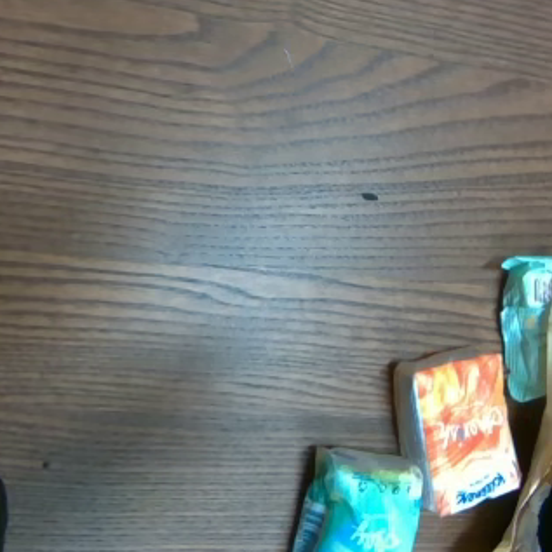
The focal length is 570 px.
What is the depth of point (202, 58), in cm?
27.3
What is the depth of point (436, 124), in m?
0.303
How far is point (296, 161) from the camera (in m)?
0.285
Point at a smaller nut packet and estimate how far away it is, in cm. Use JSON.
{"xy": [450, 401], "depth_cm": 27.7}
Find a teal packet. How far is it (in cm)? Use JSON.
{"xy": [361, 509], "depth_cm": 25.8}
